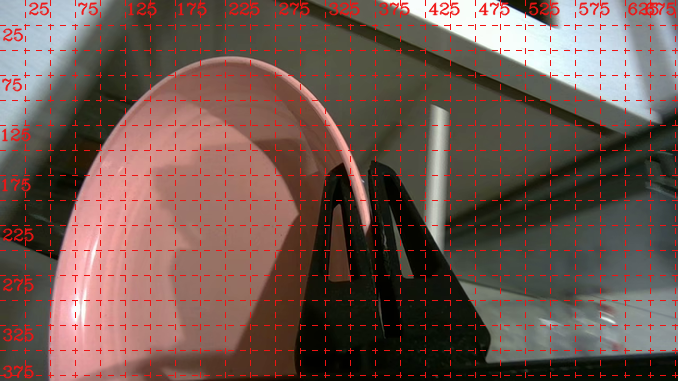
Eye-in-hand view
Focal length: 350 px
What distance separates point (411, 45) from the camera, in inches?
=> 17.2
